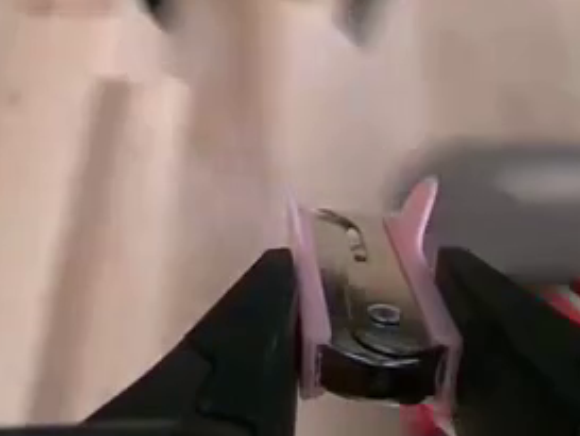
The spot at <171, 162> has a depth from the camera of 302 millimetres.
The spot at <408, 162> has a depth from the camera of 298 millimetres.
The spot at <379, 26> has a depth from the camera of 332 millimetres.
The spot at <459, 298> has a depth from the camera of 90 millimetres.
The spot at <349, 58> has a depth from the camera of 324 millimetres.
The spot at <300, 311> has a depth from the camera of 91 millimetres.
